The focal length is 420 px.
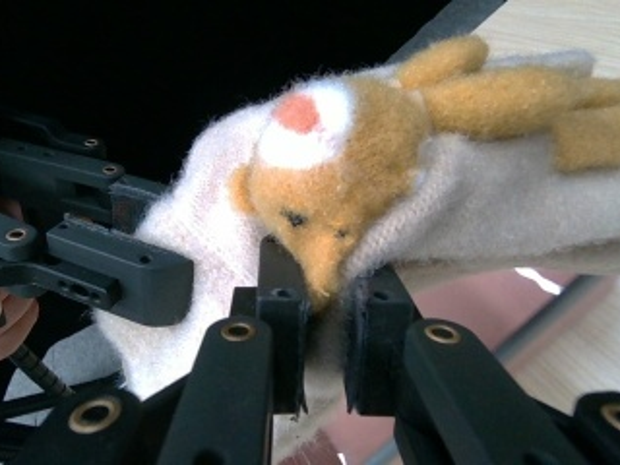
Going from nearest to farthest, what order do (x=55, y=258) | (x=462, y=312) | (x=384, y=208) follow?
(x=384, y=208)
(x=55, y=258)
(x=462, y=312)

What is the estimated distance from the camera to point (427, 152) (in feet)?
0.303

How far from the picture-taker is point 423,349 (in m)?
0.065

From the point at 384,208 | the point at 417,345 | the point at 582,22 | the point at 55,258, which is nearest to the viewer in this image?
the point at 417,345

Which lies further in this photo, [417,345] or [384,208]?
[384,208]

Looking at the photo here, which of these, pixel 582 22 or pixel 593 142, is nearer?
pixel 593 142

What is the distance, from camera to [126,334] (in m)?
0.138

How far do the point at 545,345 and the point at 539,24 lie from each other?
12.00 inches

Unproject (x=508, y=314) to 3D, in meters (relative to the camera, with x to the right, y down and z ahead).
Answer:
(0.130, 0.054, 0.289)

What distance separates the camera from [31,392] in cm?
119.7

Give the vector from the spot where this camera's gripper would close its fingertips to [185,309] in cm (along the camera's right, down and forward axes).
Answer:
(-3.5, 1.6, 0.6)

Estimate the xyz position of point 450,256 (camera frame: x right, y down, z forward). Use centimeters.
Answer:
(3.2, 0.6, 10.1)

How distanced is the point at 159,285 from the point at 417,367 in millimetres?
68

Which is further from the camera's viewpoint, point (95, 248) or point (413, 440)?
point (95, 248)

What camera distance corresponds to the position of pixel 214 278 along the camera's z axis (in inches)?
4.00

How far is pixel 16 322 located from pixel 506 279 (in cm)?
29.0

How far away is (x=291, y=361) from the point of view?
7.6cm

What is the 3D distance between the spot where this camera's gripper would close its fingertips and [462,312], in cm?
22.5

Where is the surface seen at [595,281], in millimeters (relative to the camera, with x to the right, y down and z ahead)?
(178, 31, 279)

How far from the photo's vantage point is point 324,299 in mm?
90

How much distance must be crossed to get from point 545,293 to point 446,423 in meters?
0.270

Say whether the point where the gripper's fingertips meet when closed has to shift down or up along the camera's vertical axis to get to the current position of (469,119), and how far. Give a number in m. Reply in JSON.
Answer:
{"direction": "up", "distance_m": 0.031}

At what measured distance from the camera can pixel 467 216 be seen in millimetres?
97

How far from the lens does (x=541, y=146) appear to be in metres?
0.100

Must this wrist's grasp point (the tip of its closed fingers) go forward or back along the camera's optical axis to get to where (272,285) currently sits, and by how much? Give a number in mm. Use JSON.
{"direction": "back", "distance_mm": 33}

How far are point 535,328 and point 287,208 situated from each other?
9.88 inches

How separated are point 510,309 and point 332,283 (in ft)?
0.788
